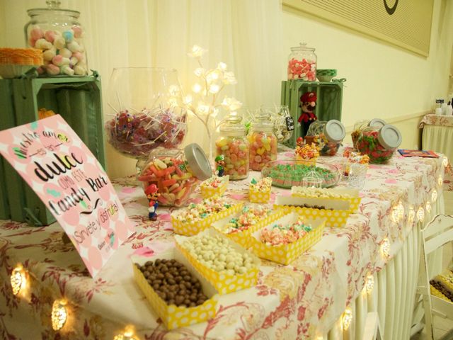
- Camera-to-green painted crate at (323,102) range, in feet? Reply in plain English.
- Close to 8.8 feet.
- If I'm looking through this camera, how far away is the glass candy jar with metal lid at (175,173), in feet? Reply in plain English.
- Somewhere near 5.1 feet.
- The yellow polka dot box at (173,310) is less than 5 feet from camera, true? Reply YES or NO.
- YES.
